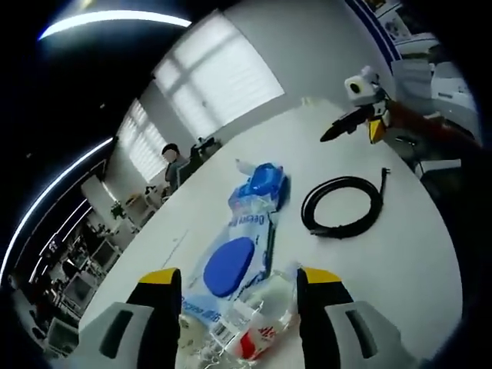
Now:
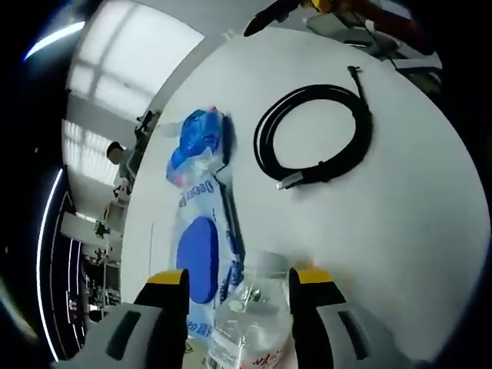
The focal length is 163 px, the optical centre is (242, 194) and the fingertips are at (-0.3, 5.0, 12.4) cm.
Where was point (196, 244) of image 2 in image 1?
[232, 255]
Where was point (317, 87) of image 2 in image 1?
[355, 178]
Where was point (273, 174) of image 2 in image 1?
[308, 225]
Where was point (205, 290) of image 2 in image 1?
[226, 286]
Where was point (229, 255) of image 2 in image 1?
[259, 267]
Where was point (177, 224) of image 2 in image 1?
[219, 237]
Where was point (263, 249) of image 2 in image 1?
[285, 266]
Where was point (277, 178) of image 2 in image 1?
[309, 228]
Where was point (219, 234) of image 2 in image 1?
[255, 253]
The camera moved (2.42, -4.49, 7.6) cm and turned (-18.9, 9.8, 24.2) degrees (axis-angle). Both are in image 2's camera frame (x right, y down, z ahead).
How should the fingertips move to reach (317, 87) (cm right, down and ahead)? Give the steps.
Same point in image 1: (355, 178)
Lens distortion: too large to triangulate
Estimated depth ≈ 14.8 cm
Right of the camera ≈ 8.9 cm
Down from the camera ≈ -12.8 cm
From the fingertips = (right, down, depth) − fingertips = (8.9, -12.8, 14.8) − (-0.3, 5.0, 12.4) = (9.2, -17.8, 2.4) cm
Between the fingers? no
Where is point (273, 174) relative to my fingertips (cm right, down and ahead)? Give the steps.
Same point in image 1: (308, 225)
Lens distortion: small
Without the rotation = (308, 225) rotated by (18.9, -9.8, -24.2) degrees = (274, 149)
Shift in y = 149 − 174 = -25 px
Pixels from centre = 149 − 194 = -45 px
Depth = (focal length × move down − pixels from centre × move ahead) / shift = (163 × (-4.49) − (-45) × 7.6) / (-25) = (-731.87 − (-342)) / (-25) = -389.87 / (-25) = 15.6 cm
Right of the camera = (x − centre x) × depth / focal length = (273 − 242) × 15.6 / 163 = 3.0 cm
Down from the camera = (y − centre y) × depth / focal length = (174 − 194) × 15.6 / 163 = -1.9 cm
From the fingertips = (right, down, depth) − fingertips = (3.0, -1.9, 15.6) − (-0.3, 5.0, 12.4) = (3.3, -6.9, 3.2) cm
Between the fingers? no
